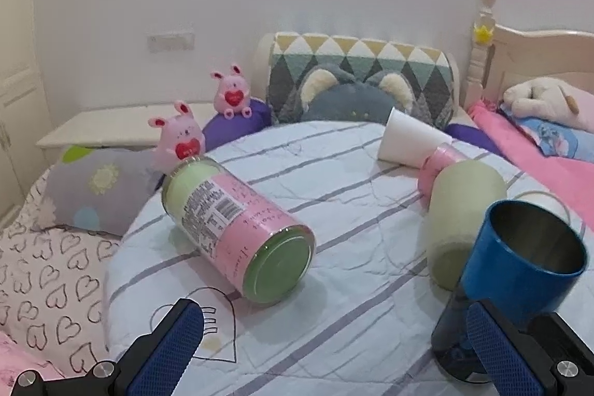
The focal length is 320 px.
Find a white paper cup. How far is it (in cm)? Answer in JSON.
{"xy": [410, 140], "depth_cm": 37.8}
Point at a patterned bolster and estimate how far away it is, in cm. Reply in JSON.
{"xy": [295, 54], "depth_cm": 101.3}
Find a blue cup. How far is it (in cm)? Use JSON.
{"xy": [548, 260], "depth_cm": 15.9}
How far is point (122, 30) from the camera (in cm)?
106.4
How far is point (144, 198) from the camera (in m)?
0.836
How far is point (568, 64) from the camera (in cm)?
104.6
